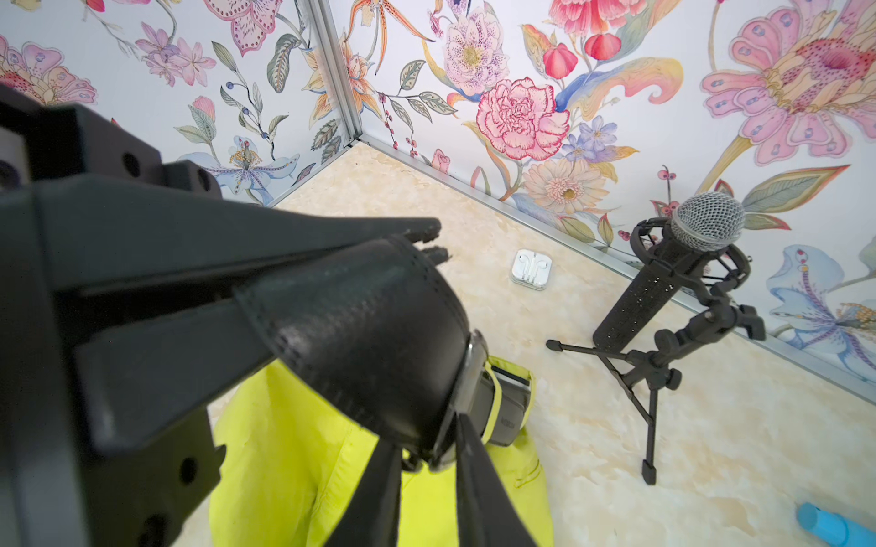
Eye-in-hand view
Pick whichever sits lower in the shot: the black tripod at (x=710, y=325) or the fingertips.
The fingertips.
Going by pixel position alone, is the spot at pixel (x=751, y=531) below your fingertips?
Yes.
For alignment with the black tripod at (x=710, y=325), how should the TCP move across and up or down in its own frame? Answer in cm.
23.2 cm to the right / 7.0 cm down.
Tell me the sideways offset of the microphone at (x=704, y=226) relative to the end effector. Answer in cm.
24.3 cm to the right.
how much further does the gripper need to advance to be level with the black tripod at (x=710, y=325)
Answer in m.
0.144 m.
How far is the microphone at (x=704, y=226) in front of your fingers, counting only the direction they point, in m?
0.196 m.
